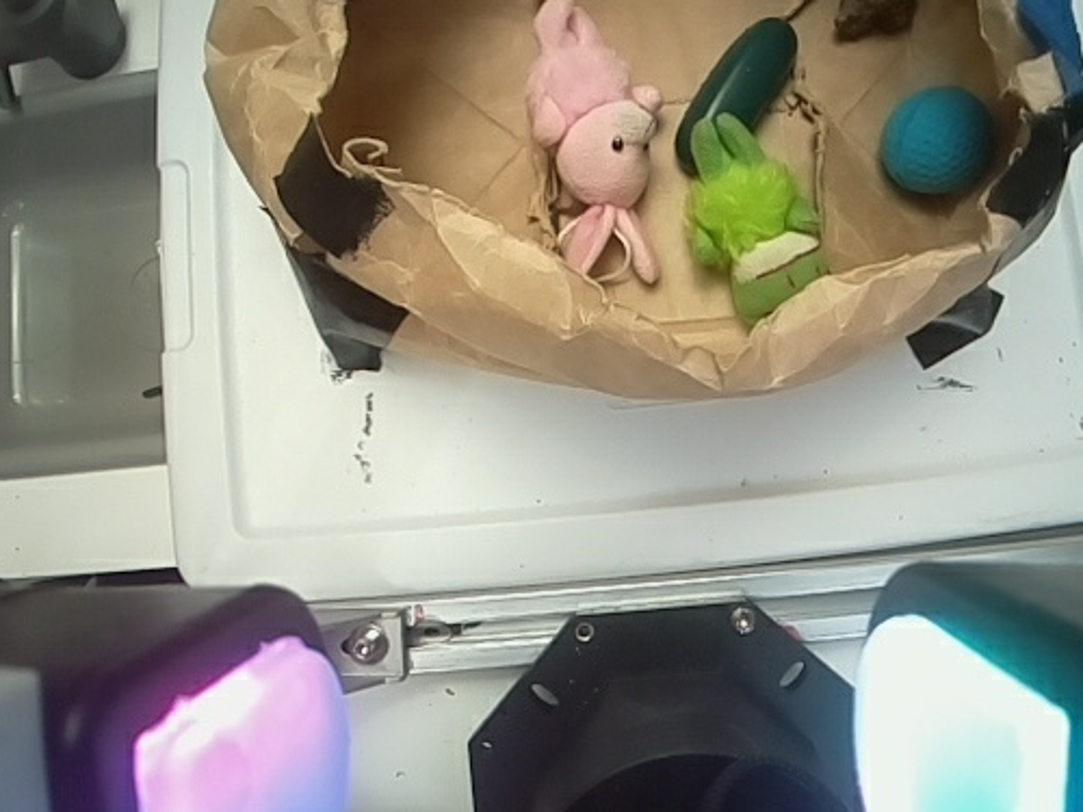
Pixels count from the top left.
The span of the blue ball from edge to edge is 4 centimetres.
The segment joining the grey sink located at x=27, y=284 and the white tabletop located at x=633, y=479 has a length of 34 centimetres.
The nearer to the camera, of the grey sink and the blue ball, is the blue ball.
